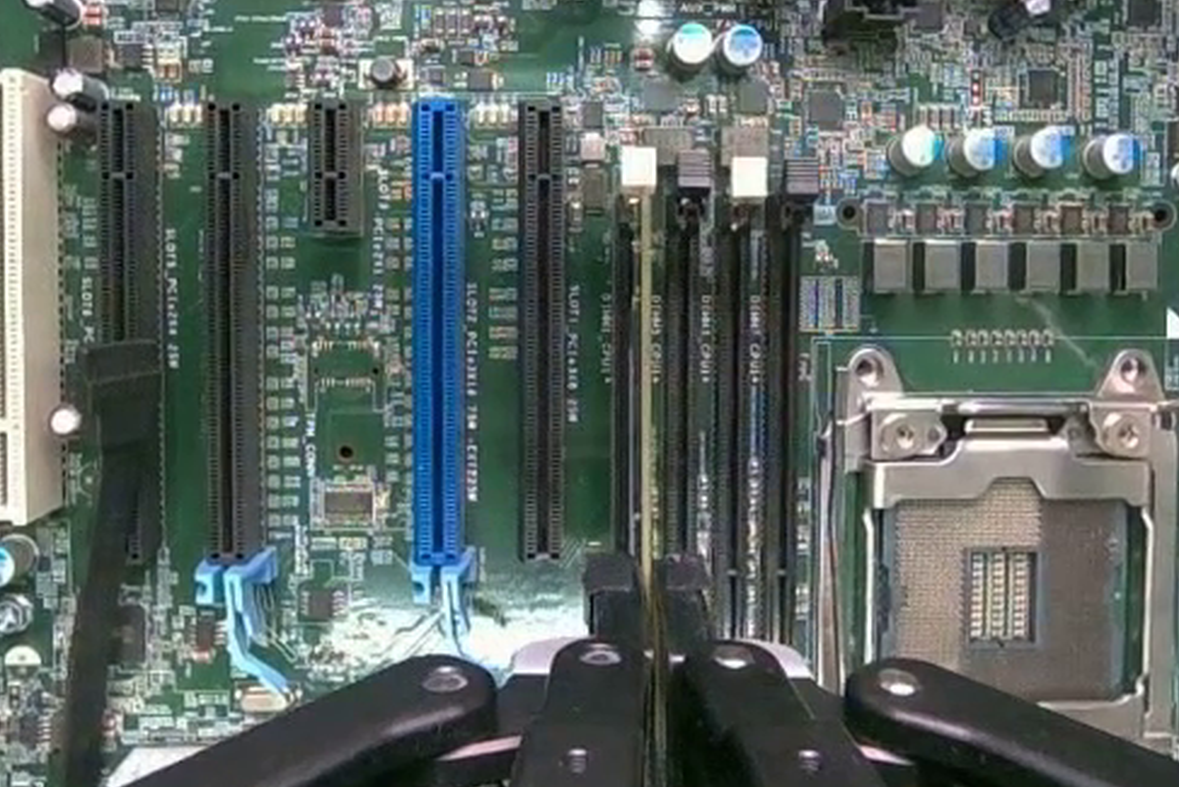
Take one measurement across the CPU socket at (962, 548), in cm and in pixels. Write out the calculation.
True size ≈ 7.1 cm
Endpoints: (846, 548), (1177, 548)
Size in the image = 1177 − 846 = 331 px
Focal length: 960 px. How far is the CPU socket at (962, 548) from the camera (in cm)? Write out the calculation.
Depth = focal length × true size ÷ size in the image = 960 × 7.1 ÷ 331 = 20.6 cm
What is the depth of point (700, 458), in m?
0.20
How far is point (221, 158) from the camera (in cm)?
18.6
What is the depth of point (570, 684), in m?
0.10
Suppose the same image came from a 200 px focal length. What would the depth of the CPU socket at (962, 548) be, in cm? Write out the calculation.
Depth = focal length × true size ÷ size in the image = 200 × 7.1 ÷ 331 = 4.3 cm
